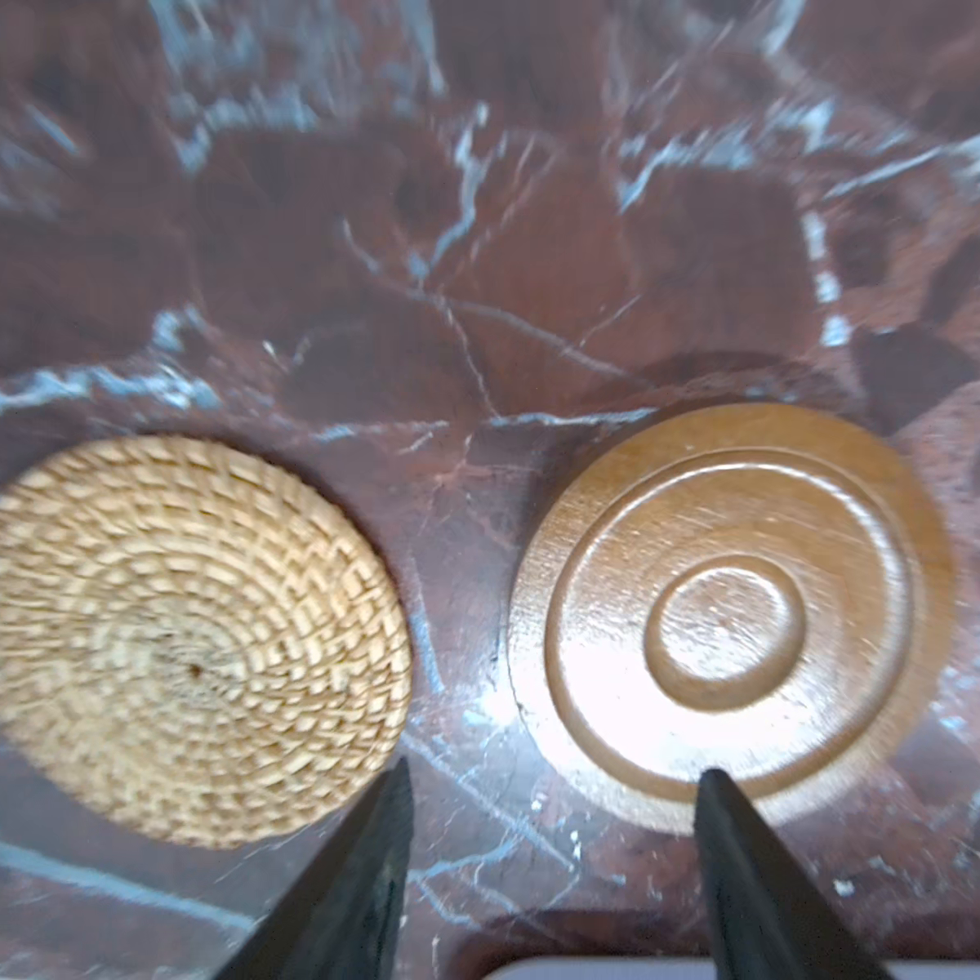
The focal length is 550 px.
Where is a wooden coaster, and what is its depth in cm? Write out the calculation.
Location: (732, 621)
Edge pixels: (510, 641), (953, 590)
Span in pixels = √((953 − 510)² + (641 − 590)²) = 446 px
Actual span ≈ 10.6 cm
Depth = focal length × actual span / span in pixels = 550 × 10.6 / 446 = 13.1 cm
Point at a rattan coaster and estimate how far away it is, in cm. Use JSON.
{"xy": [183, 638], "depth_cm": 13.5}
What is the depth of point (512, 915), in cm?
17.0
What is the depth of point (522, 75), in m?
0.11
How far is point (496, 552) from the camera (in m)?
0.14
